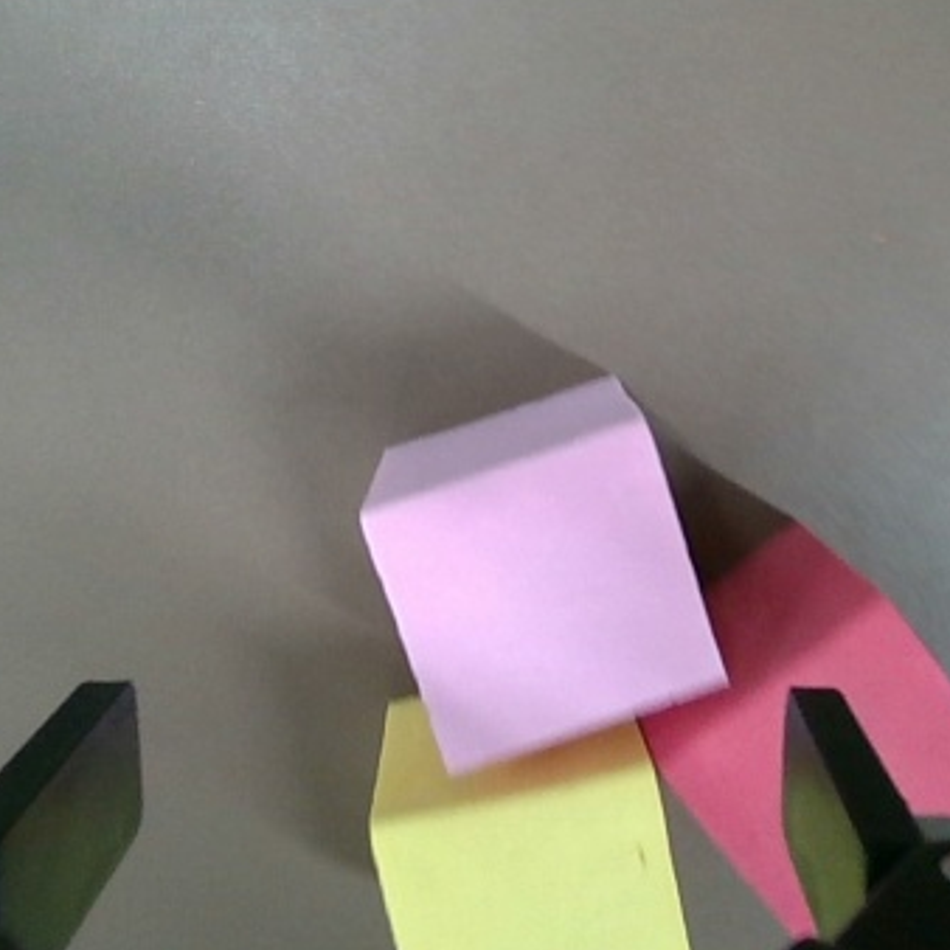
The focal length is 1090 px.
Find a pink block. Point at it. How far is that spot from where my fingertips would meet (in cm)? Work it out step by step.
Where the fingertips would meet: at (460, 747), depth ≈ 16.4 cm
Pink block: at (529, 555), depth ≈ 22.4 cm
Forward = object depth - fingertip depth = 22.4 - 16.4 = 6.0 cm
Right of the fingertips ≈ 1.1 cm
Down from the fingertips ≈ -1.7 cm
Distance = √(forward² + right² + down²) = √(6.0² + 1.1² + (-1.7)²) = 6.3 cm
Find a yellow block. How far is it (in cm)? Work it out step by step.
Position in the image: (529, 878)
Opposite edges: (372, 847), (667, 847)
Apparent size = 667 - 372 = 295 px
Physical size ≈ 6.3 cm
Distance = focal length · physical size / apparent size = 1090 · 6.3 / 295 = 23.3 cm
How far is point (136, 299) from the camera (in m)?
0.27
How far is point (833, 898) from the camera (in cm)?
12.4
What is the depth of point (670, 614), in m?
0.23
